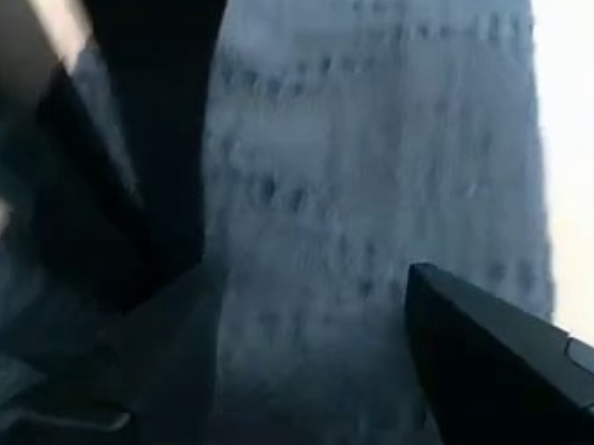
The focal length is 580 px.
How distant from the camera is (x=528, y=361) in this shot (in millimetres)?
70

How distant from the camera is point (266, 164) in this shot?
0.399ft

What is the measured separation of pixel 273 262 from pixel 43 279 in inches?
1.86

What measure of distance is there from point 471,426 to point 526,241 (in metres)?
0.047

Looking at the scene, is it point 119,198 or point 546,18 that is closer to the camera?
point 119,198

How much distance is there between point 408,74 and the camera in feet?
0.435

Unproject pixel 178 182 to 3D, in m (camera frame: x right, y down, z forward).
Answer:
(-0.023, -0.008, 0.111)

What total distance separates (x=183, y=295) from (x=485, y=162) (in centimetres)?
7.1

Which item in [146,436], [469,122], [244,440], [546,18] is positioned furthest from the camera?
[546,18]

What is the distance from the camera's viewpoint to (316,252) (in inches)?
4.49

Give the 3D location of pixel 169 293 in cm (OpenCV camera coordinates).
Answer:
(-1.9, 1.1, 8.8)

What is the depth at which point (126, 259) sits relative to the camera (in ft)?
0.364

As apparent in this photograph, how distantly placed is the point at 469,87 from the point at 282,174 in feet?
0.156

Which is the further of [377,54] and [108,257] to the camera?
[377,54]

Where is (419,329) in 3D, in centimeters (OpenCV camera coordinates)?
(2.0, 1.8, 10.0)

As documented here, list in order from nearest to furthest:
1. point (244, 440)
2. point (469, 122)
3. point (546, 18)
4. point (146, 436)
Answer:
point (146, 436) → point (244, 440) → point (469, 122) → point (546, 18)

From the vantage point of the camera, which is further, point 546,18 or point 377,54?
point 546,18

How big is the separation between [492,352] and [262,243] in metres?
0.051

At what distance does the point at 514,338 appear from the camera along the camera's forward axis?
3.01 inches

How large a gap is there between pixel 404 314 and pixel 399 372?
10 mm

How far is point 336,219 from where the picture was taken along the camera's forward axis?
117 millimetres

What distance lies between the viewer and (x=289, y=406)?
10.3cm

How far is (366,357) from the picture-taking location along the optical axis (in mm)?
107
